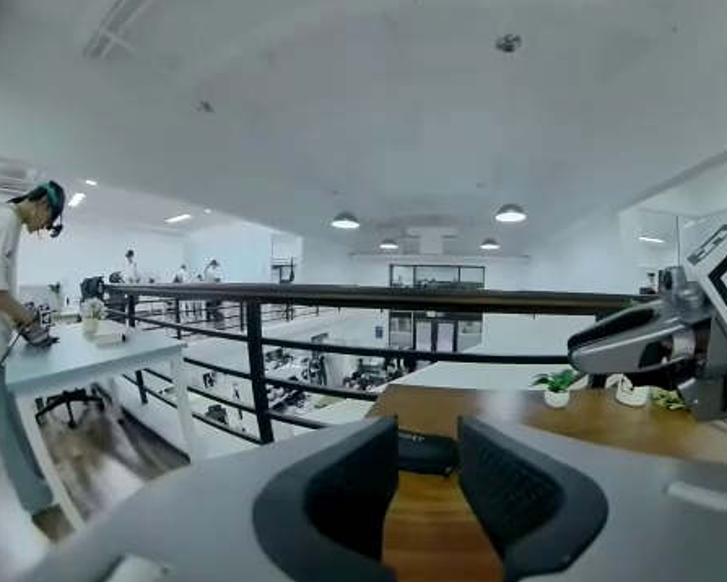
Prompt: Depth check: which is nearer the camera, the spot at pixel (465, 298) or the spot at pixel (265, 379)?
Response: the spot at pixel (465, 298)

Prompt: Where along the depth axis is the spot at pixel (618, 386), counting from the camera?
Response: 381 millimetres

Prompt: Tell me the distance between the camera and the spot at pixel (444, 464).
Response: 303 millimetres

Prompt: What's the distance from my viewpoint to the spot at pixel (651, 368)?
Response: 102 millimetres

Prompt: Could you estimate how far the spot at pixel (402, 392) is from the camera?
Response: 640 millimetres

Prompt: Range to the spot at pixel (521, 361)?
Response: 674 millimetres

